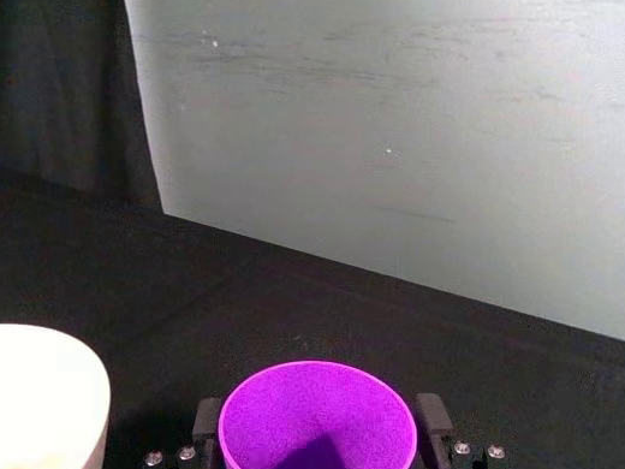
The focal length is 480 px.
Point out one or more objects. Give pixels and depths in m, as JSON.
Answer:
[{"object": "cup", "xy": [317, 441], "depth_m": 0.163}]

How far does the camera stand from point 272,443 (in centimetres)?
16.0

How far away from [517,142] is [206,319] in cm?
46.9

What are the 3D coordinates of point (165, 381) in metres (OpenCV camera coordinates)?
(-0.095, 0.095, 0.299)

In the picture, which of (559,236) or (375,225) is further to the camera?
(375,225)

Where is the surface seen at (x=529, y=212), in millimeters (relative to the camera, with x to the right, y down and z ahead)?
(287, -29, 642)

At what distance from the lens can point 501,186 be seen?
0.648m

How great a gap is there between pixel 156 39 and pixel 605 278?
0.812 m

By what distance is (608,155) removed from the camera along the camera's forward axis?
0.577 m

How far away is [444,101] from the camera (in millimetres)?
646

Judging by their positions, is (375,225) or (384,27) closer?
(384,27)

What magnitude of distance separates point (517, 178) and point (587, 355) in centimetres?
34.7

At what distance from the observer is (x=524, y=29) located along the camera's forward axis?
22.63 inches

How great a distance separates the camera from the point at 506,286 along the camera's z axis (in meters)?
0.692

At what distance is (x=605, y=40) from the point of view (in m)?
0.542

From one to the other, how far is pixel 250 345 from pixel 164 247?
18.3 cm

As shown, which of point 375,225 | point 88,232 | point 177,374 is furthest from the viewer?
point 375,225

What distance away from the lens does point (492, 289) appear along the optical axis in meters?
0.703
